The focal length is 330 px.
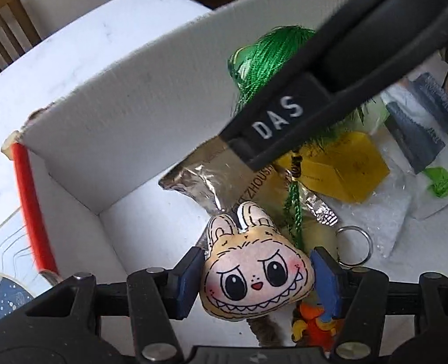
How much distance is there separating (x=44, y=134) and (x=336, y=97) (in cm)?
17.6

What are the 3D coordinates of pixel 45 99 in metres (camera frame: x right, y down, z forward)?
(-0.224, -0.100, 0.359)

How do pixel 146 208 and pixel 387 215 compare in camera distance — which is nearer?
pixel 387 215

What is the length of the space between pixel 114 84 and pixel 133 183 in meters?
0.093

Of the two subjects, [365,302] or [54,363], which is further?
[365,302]

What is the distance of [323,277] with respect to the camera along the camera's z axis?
0.121 m

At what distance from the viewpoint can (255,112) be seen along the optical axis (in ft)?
0.303

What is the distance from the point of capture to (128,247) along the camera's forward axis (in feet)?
0.790

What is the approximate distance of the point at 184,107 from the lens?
23.2 cm

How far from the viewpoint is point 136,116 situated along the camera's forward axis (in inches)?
8.50

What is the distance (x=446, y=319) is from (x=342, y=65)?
0.212 ft

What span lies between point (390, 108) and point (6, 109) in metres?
0.445

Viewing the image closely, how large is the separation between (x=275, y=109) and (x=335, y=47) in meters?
0.026

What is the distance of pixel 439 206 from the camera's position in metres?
0.186

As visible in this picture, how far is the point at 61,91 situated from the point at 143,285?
1.125 ft

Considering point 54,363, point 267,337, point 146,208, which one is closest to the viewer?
point 54,363

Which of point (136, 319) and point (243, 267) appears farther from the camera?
point (243, 267)

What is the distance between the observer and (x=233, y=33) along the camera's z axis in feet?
0.677

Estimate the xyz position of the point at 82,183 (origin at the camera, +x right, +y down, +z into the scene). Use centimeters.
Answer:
(-10.3, 0.1, 22.7)

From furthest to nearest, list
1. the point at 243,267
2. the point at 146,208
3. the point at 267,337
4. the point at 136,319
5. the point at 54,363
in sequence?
the point at 146,208
the point at 267,337
the point at 243,267
the point at 136,319
the point at 54,363

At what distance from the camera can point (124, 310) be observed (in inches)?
3.86

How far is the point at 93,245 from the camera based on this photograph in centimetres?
20.2

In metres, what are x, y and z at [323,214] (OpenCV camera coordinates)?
(0.064, 0.021, 0.206)
